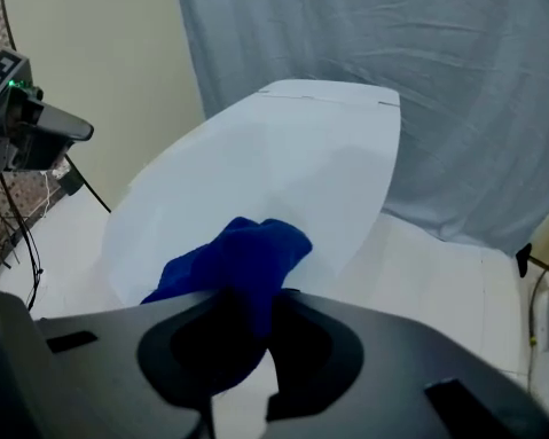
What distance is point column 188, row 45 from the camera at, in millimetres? Relative to the camera, point column 188, row 45 sits at a depth of 620 millimetres.
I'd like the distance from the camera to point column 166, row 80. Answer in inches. The depth of point column 166, row 80 is 25.1 inches.
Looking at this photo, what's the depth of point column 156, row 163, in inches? The z-distance from the camera to point column 156, row 163 is 10.6 inches.
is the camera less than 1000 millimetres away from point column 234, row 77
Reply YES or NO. YES
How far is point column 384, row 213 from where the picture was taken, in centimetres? The z-distance from the camera to point column 384, row 213 is 74.0 centimetres.
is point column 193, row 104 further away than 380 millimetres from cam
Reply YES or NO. YES
